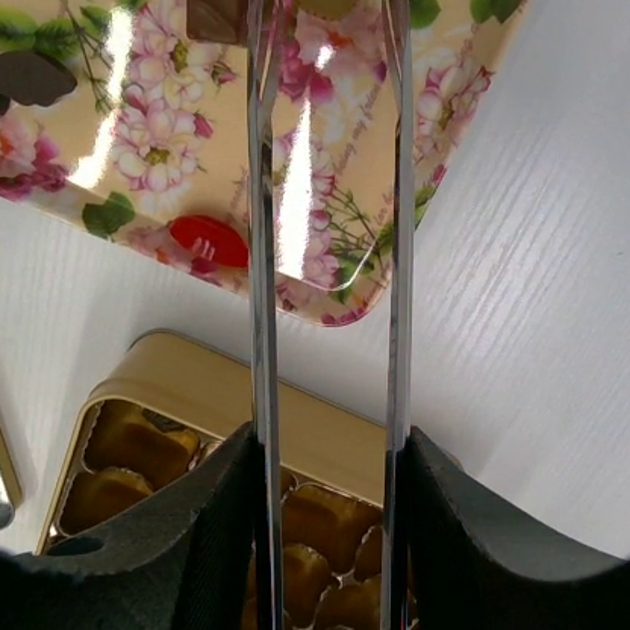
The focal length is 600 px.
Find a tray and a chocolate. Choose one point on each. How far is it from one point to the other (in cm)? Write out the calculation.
Tray: at (143, 150), depth ≈ 23.6 cm
Chocolate: at (28, 76), depth ≈ 21.5 cm
Offset across the image ≈ 4.1 cm
Depth offset = 23.6 - 21.5 = 2.1 cm
Distance = √(offset across the image² + depth offset²) = √(4.1² + 2.1²) = 4.6 cm
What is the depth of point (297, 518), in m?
0.275
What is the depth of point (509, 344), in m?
0.268
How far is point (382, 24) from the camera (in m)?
0.209
